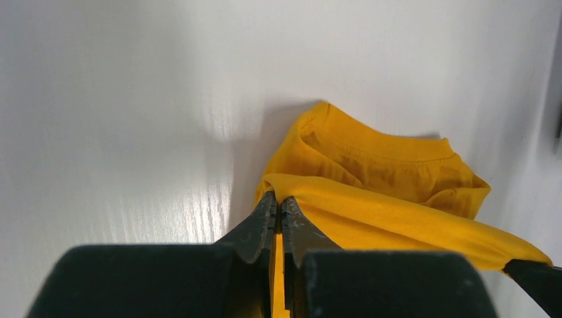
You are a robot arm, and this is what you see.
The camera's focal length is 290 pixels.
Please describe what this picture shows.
A black gripper is positioned at a crumpled, yellow-orange piece of fabric that lies on a pale, smooth surface.
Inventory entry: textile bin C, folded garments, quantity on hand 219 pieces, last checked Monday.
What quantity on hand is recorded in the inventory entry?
219 pieces
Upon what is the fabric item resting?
The fabric item is resting on a pale, smooth surface.
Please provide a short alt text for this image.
Black gripper at a yellow-orange fabric item on a pale surface.
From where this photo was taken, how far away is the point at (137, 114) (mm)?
That's 158 mm.
